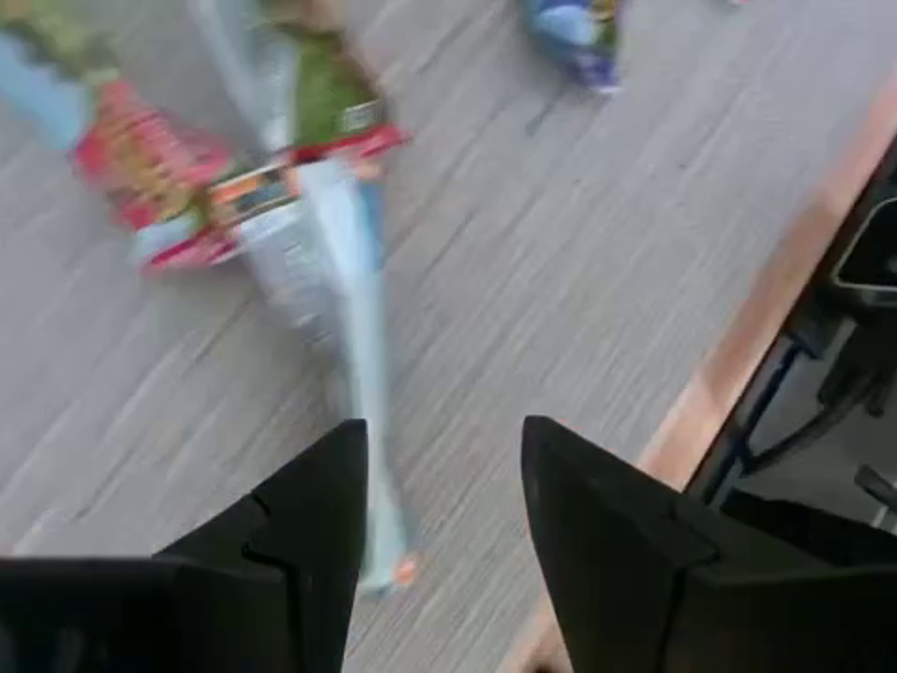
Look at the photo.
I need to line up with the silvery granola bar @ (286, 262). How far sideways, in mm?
left 42 mm
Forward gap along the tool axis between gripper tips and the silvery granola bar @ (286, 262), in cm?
7.8 cm
